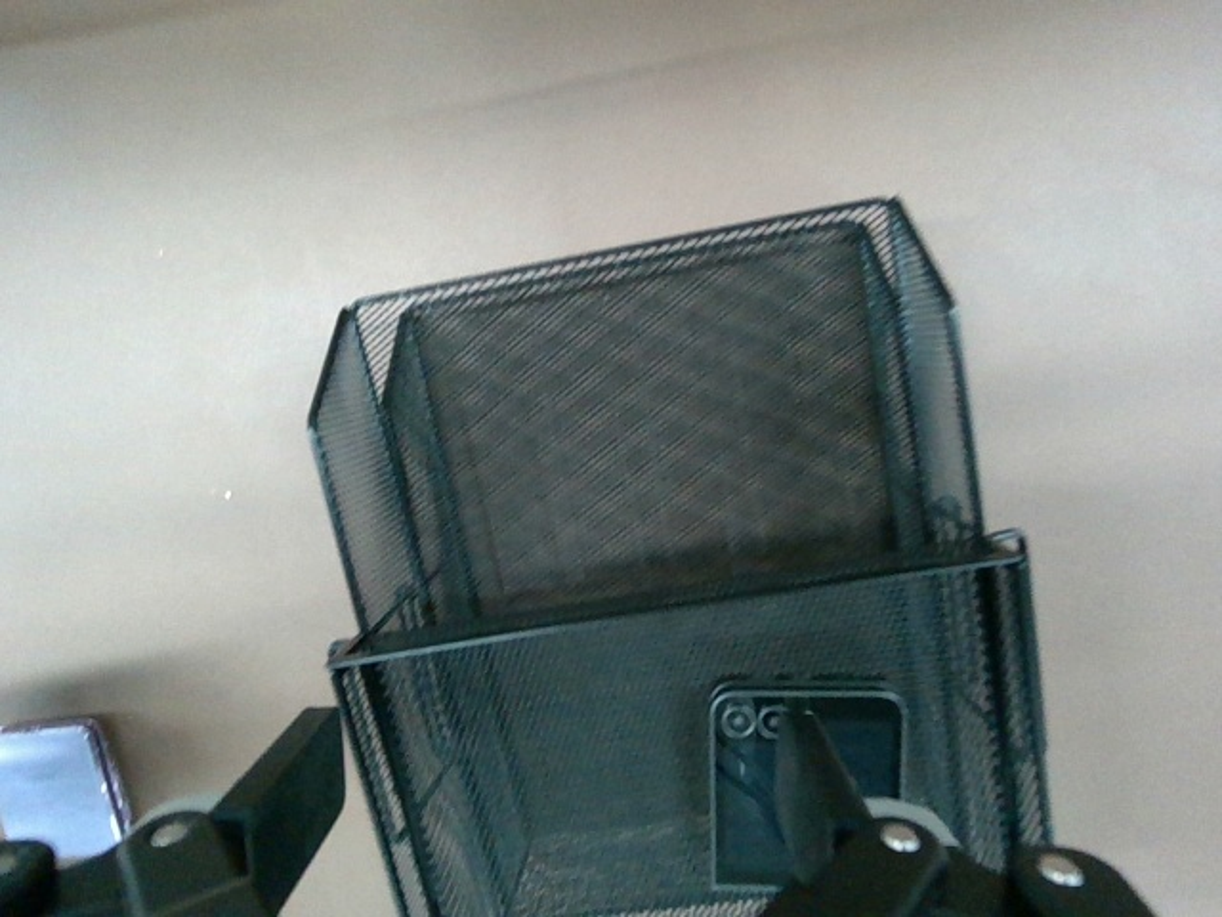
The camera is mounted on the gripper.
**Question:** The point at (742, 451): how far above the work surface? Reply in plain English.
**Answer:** Its height is 0.000m.

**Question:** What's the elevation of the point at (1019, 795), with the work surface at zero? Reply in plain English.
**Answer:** It's 0.133m up.

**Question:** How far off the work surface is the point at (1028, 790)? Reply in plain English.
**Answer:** It's 0.138m up.

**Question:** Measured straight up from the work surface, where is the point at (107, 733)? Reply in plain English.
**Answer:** It's 0.000m up.

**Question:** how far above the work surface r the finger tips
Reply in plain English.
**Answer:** I'd estimate 0.248m.

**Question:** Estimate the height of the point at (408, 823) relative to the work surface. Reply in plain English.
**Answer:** Its height is 0.134m.

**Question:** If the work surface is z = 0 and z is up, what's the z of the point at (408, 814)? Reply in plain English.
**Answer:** Its height is 0.132m.

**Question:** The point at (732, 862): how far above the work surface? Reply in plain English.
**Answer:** Its height is 0.142m.

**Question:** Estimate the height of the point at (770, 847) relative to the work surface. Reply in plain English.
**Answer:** Its height is 0.142m.

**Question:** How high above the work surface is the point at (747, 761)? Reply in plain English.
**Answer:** It's 0.142m up.

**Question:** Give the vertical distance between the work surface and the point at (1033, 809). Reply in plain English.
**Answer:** It's 0.140m up.

